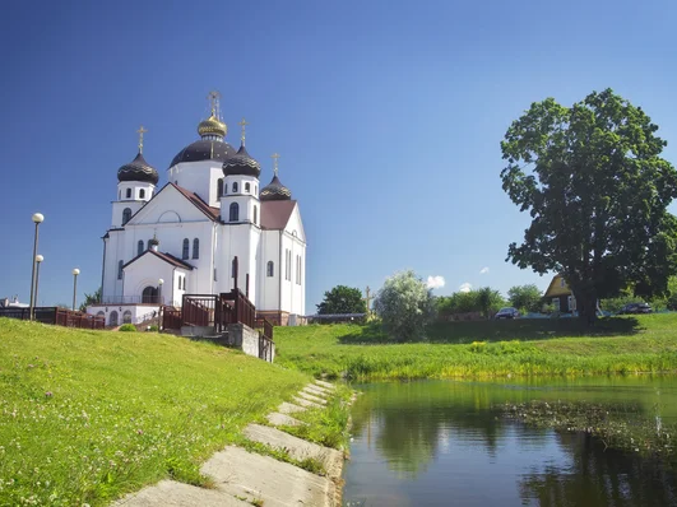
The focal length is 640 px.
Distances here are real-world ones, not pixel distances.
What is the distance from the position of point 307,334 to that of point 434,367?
19.4 metres

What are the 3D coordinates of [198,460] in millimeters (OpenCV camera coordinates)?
(-1470, 2173, 6774)

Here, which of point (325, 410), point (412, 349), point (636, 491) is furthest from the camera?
point (412, 349)

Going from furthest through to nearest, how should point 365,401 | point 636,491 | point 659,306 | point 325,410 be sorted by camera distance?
point 659,306
point 365,401
point 325,410
point 636,491

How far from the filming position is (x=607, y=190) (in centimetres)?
4688

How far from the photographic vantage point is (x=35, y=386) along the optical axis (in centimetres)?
821

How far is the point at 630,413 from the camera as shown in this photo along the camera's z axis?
52.0ft

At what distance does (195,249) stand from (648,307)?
42.4m

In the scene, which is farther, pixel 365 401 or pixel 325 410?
pixel 365 401

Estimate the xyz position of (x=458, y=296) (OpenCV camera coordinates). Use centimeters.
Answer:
(1355, 483, 7242)

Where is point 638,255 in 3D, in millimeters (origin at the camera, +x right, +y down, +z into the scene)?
(21459, 140, 45624)

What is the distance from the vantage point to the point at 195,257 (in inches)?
2176

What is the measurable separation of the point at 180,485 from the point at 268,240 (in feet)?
175

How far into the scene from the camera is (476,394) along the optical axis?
2264 cm

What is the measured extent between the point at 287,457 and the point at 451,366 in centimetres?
2514

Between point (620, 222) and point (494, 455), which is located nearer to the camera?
point (494, 455)

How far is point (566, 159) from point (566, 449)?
4060cm

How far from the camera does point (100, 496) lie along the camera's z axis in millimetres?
4894

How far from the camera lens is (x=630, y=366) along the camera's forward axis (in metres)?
31.9

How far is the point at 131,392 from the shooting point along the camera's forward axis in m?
9.57

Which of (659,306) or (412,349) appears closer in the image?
(412,349)

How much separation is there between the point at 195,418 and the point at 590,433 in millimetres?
8508

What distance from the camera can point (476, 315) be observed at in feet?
212
